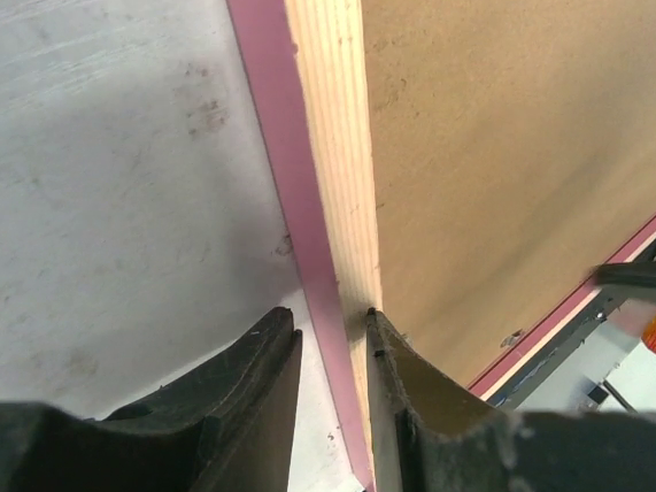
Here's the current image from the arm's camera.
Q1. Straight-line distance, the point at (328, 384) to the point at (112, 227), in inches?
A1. 4.9 in

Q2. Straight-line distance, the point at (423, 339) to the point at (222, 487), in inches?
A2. 6.6 in

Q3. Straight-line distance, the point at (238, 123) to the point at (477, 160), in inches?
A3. 3.8 in

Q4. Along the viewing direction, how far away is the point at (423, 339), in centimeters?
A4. 22.3 cm

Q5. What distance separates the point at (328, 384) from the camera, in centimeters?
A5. 20.1 cm

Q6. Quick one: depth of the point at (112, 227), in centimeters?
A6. 10.2 cm

